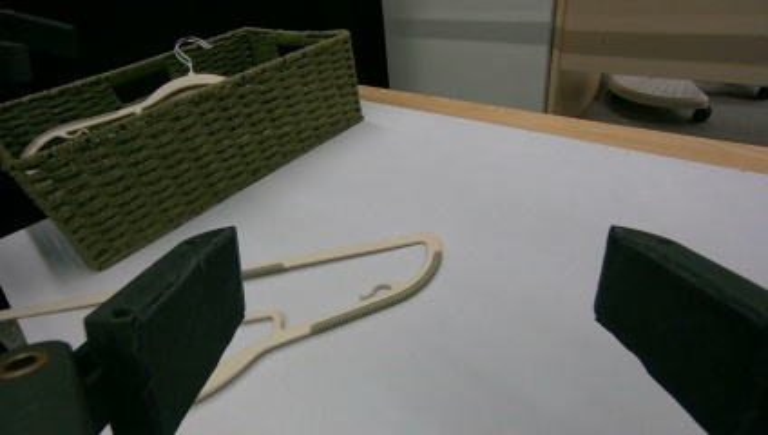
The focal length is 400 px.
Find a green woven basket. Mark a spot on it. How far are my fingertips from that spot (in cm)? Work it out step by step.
Where the fingertips would meet: at (414, 240), depth: about 11.2 cm
Green woven basket: at (124, 182), depth: about 36.7 cm
Forward = object depth - fingertip depth = 36.7 - 11.2 = 25.5 cm
Right of the fingertips: about -25.2 cm
Down from the fingertips: about -3.9 cm
Distance = sqrt(forward^2 + right^2 + down^2) = sqrt(25.5^2 + (-25.2)^2 + (-3.9)^2) = 36.1 cm
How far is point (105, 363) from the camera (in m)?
0.06
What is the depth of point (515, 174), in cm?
40.3
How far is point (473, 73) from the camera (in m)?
1.58
